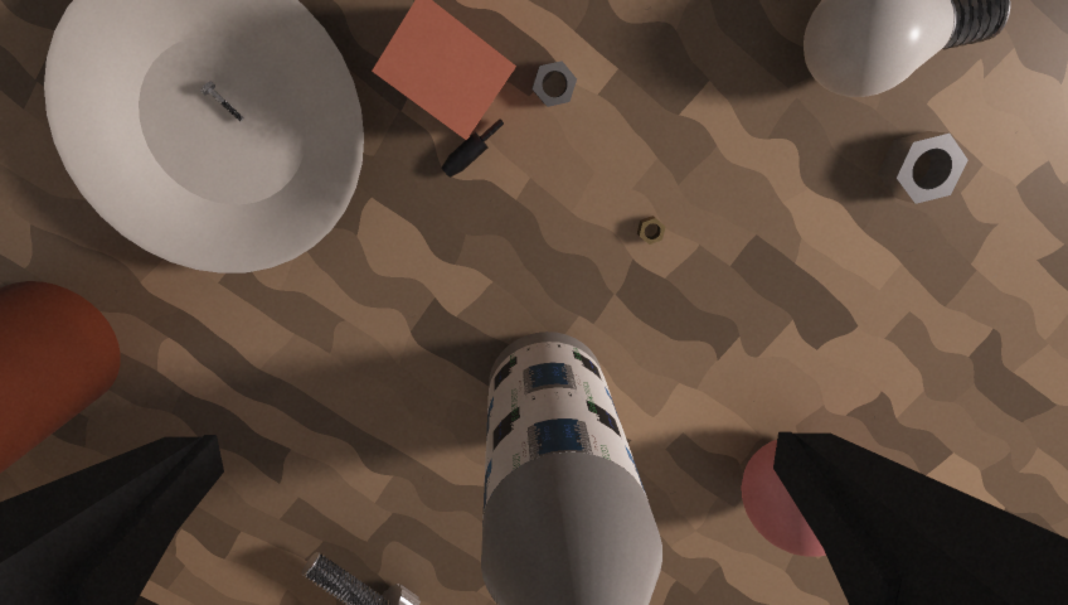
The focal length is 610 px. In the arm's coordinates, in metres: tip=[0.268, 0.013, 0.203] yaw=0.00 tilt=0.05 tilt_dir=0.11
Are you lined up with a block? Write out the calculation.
Block: pixel (443, 67)
Where the gripper would land: (500, 195)
Error right in the picture ≈ -0.022 m
Error up in the picture ≈ 0.062 m
Picture right, in the arm's axes = (cos(yaw), sin(yaw)) = (cos(0.00), sin(0.00)) = (1.000, 0.000)
Picture up, in the arm's axes = (-sin(yaw), cos(yaw)) = (0.000, 1.000)
Move = error right * picture right + error up * picture up = -0.022 * (1.000, 0.000) + 0.062 * (0.000, 1.000) = (-0.022, 0.062) m
New position = tip + move = (0.268, 0.013) + (-0.022, 0.062) = (0.246, 0.075) m
Distance to move = sqrt((-0.022)^2 + 0.062^2) = 0.066 m
Lined up (within 0.02 m)? 0.066 >= 0.02, so no
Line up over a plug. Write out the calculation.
Plug: pixel (469, 150)
Where the gripper would land: (500, 195)
Error right in the picture ≈ -0.015 m
Error up in the picture ≈ 0.024 m
Picture right, in the arm's axes = (cos(yaw), sin(yaw)) = (cos(0.00), sin(0.00)) = (1.000, 0.000)
Picture up, in the arm's axes = (-sin(yaw), cos(yaw)) = (0.000, 1.000)
Move = error right * picture right + error up * picture up = -0.015 * (1.000, 0.000) + 0.024 * (0.000, 1.000) = (-0.015, 0.024) m
New position = tip + move = (0.268, 0.013) + (-0.015, 0.024) = (0.253, 0.037) m
Distance to move = sqrt((-0.015)^2 + 0.024^2) = 0.028 m
Already lined up (within 0.02 m)? 0.028 >= 0.02, so no
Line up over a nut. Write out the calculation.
Nut: pixel (568, 83)
Where the gripper would land: (500, 195)
Error right in the picture ≈ 0.035 m
Error up in the picture ≈ 0.055 m
Picture right, in the arm's axes = (cos(yaw), sin(yaw)) = (cos(0.00), sin(0.00)) = (1.000, 0.000)
Picture up, in the arm's axes = (-sin(yaw), cos(yaw)) = (0.000, 1.000)
Move = error right * picture right + error up * picture up = 0.035 * (1.000, 0.000) + 0.055 * (0.000, 1.000) = (0.035, 0.055) m
New position = tip + move = (0.268, 0.013) + (0.035, 0.055) = (0.303, 0.068) m
Distance to move = sqrt(0.035^2 + 0.055^2) = 0.065 m
Already lined up (within 0.02 m)? 0.065 >= 0.02, so no
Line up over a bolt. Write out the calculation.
Bolt: pixel (219, 98)
Where the gripper would land: (500, 195)
Error right in the picture ≈ -0.133 m
Error up in the picture ≈ 0.049 m
Picture right, in the arm's axes = (cos(yaw), sin(yaw)) = (cos(0.00), sin(0.00)) = (1.000, 0.000)
Picture up, in the arm's axes = (-sin(yaw), cos(yaw)) = (0.000, 1.000)
Move = error right * picture right + error up * picture up = -0.133 * (1.000, 0.000) + 0.049 * (0.000, 1.000) = (-0.133, 0.049) m
New position = tip + move = (0.268, 0.013) + (-0.133, 0.049) = (0.135, 0.062) m
Distance to move = sqrt((-0.133)^2 + 0.049^2) = 0.142 m
Already lined up (within 0.02 m)? 0.142 >= 0.02, so no
